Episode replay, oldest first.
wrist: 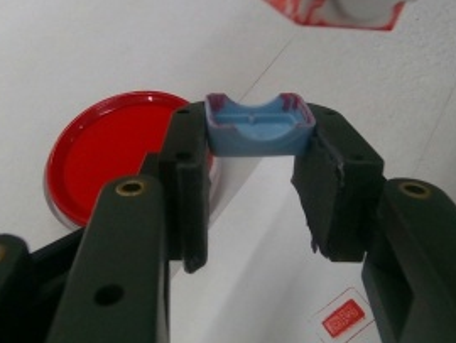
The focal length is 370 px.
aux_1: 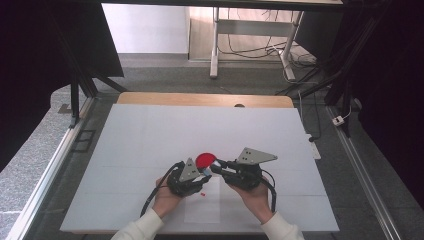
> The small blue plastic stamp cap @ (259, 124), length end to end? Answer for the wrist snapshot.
2.3 centimeters.
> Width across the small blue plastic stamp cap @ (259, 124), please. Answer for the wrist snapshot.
1.2 centimeters.
